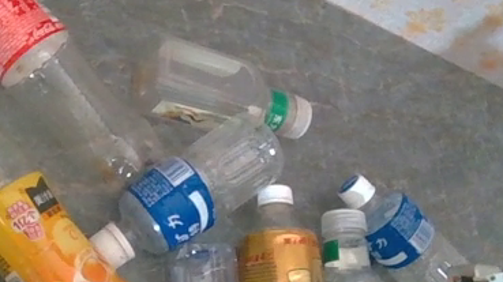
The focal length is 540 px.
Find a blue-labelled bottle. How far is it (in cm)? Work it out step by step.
Position in the image: (188, 191)
Edges: (165, 160), (208, 228)
Apparent span = sqrt((208 - 165)**2 + (228 - 160)**2) = 80 px
True span ~ 6.0 cm
Distance from the camera = focal length * true span / apparent span = 540 * 6.0 / 80 = 40.5 cm
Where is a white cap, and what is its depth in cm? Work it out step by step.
Position in the image: (109, 240)
Edges: (101, 229), (124, 263)
Apparent span = sqrt((124 - 101)**2 + (263 - 229)**2) = 41 px
True span ~ 2.9 cm
Distance from the camera = focal length * true span / apparent span = 540 * 2.9 / 41 = 38.2 cm
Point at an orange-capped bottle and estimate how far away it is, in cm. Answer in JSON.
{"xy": [0, 205], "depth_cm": 32.3}
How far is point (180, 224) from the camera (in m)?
0.39
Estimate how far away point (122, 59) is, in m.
0.47
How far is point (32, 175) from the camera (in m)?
0.34
